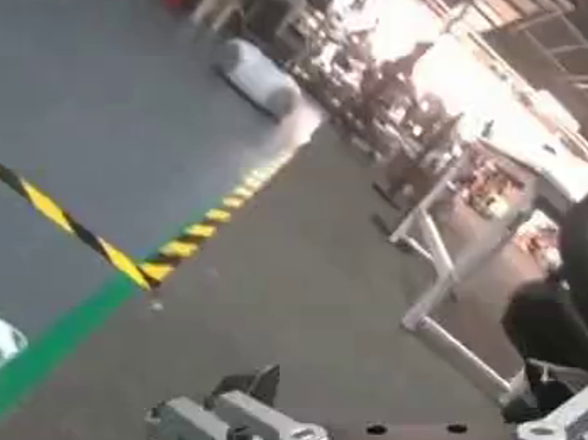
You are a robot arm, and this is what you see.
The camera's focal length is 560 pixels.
What's the z-distance of point (294, 247) from the camera?
A: 1.3 m
B: 0.8 m
C: 2.1 m
-> C
For point (149, 173) and point (29, 258), whose distance to the camera is larger?
A: point (149, 173)
B: point (29, 258)
-> A
Estimate depth: point (124, 266).
A: 0.6 m
B: 1.2 m
-> B
